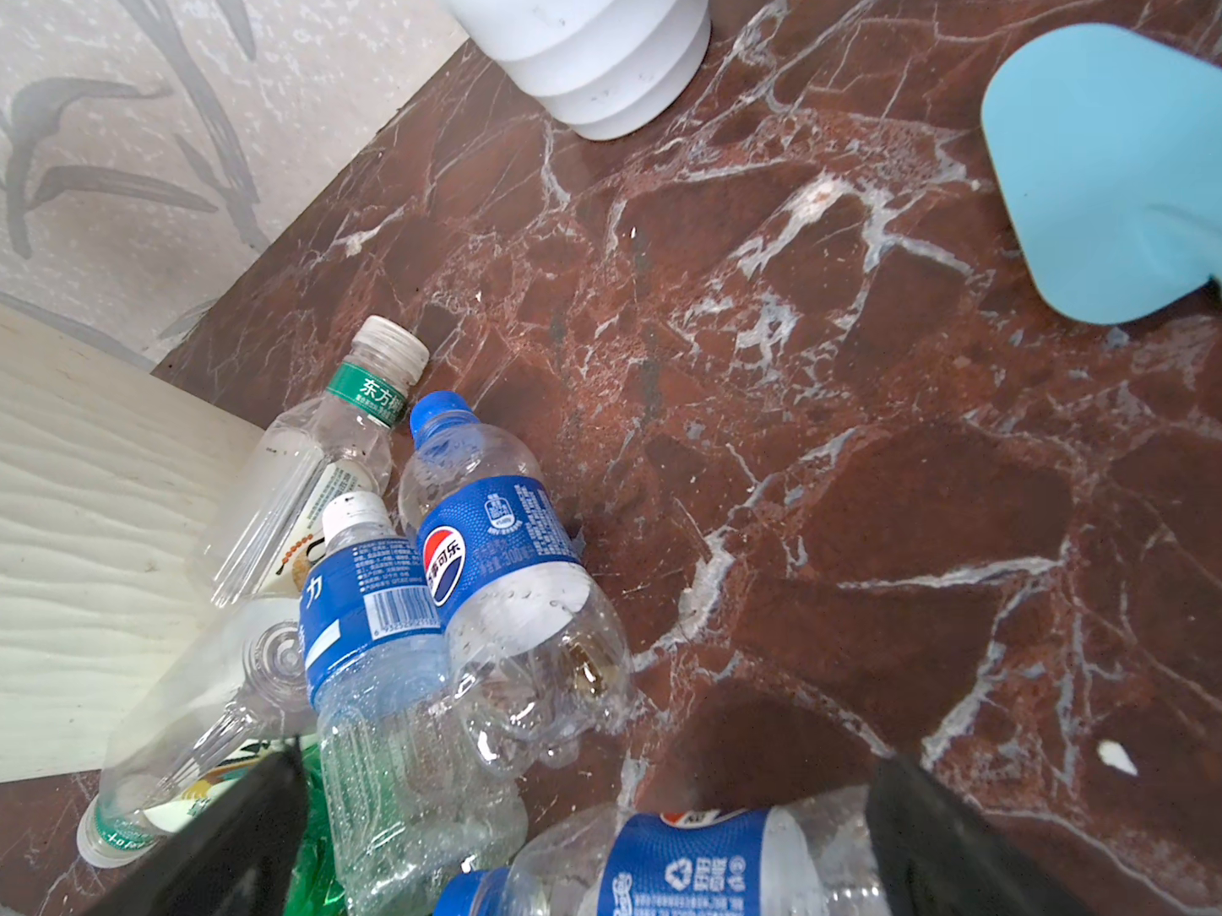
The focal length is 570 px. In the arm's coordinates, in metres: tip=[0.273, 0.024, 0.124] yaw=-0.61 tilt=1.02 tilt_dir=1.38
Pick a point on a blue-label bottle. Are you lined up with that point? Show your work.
Blue-label bottle: pixel (674, 891)
Spot straight below the gripper: (771, 754)
Gap right in the picture ≈ -0.010 m
Gap up in the picture ≈ -0.025 m
Picture right, in the arm's axes = (cos(yaw), sin(yaw)) = (cos(-0.61), sin(-0.61)) = (0.820, -0.573)
Picture up, in the arm's axes = (-sin(yaw), cos(yaw)) = (0.573, 0.820)
Move = gap right × picture right + gap up × picture up = -0.010 × (0.820, -0.573) + (-0.025) × (0.573, 0.820) = (-0.023, -0.015) m
Goal = tip + move = (0.273, 0.024) + (-0.023, -0.015) = (0.250, 0.009) m
Distance to move = √((-0.023)² + (-0.015)²) = 0.027 m
Lined up (within 0.02 m)? 0.027 ≥ 0.02, so no
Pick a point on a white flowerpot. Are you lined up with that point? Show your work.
White flowerpot: pixel (579, 22)
Spot straight below the gripper: (771, 754)
Gap right in the picture ≈ -0.022 m
Gap up in the picture ≈ 0.266 m
Picture right, in the arm's axes = (cos(yaw), sin(yaw)) = (cos(-0.61), sin(-0.61)) = (0.820, -0.573)
Picture up, in the arm's axes = (-sin(yaw), cos(yaw)) = (0.573, 0.820)
Move = gap right × picture right + gap up × picture up = -0.022 × (0.820, -0.573) + 0.266 × (0.573, 0.820) = (0.134, 0.231) m
Goal = tip + move = (0.273, 0.024) + (0.134, 0.231) = (0.407, 0.255) m
Distance to move = √(0.134² + 0.231²) = 0.267 m
Lined up (within 0.02 m)? 0.267 ≥ 0.02, so no
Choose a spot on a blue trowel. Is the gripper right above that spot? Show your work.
Blue trowel: pixel (1166, 172)
Spot straight below the gripper: (771, 754)
Gap right in the picture ≈ 0.139 m
Gap up in the picture ≈ 0.146 m
Picture right, in the arm's axes = (cos(yaw), sin(yaw)) = (cos(-0.61), sin(-0.61)) = (0.820, -0.573)
Picture up, in the arm's axes = (-sin(yaw), cos(yaw)) = (0.573, 0.820)
Move = gap right × picture right + gap up × picture up = 0.139 × (0.820, -0.573) + 0.146 × (0.573, 0.820) = (0.198, 0.040) m
Goal = tip + move = (0.273, 0.024) + (0.198, 0.040) = (0.471, 0.064) m
Distance to move = √(0.198² + 0.040²) = 0.202 m
Lined up (within 0.02 m)? 0.202 ≥ 0.02, so no
